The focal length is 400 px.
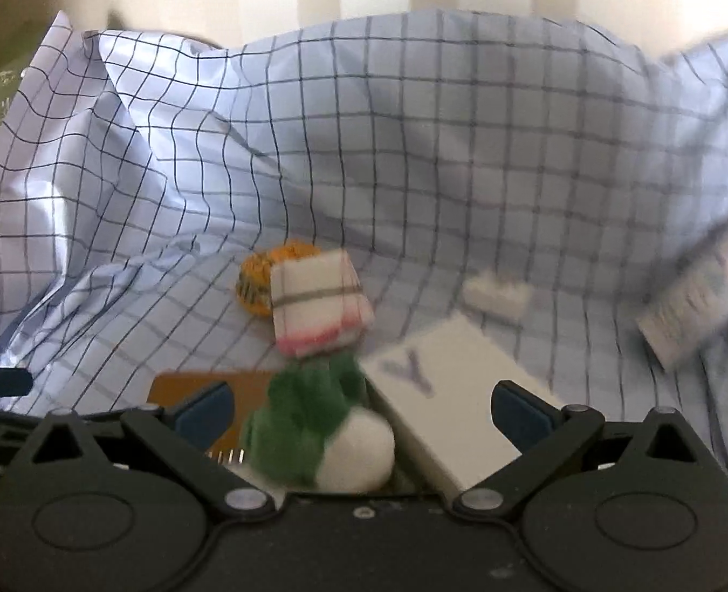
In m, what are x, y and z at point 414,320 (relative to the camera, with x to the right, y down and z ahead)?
(0.048, 0.024, 0.381)

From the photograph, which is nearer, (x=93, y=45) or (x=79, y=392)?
(x=79, y=392)

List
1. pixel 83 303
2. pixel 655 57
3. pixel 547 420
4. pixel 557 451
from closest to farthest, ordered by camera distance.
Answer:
pixel 557 451, pixel 547 420, pixel 655 57, pixel 83 303

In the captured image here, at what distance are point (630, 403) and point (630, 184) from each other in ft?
0.631

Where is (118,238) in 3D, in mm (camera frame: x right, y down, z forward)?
(-296, -67, 418)

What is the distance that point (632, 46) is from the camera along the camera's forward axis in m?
0.279

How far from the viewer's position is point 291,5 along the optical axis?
1.150 feet

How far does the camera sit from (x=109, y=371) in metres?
0.323

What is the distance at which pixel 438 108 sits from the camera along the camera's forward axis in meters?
0.330

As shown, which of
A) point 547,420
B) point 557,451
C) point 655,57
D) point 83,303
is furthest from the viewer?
point 83,303

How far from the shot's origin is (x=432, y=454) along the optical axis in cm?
22.1

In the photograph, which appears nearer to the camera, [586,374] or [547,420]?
[547,420]

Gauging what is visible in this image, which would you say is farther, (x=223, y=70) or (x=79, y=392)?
(x=223, y=70)

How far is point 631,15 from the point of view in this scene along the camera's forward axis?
0.851 feet

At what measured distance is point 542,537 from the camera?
46 millimetres

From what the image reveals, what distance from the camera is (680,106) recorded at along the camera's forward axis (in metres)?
0.242

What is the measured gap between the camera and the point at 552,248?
0.357 m

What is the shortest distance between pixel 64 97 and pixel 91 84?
0.133 feet

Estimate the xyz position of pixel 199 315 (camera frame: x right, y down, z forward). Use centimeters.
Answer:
(-16.8, 2.1, 38.7)

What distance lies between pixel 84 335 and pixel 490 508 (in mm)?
430

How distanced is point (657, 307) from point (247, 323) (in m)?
0.383

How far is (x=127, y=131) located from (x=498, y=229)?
440 mm

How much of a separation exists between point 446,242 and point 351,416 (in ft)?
0.725
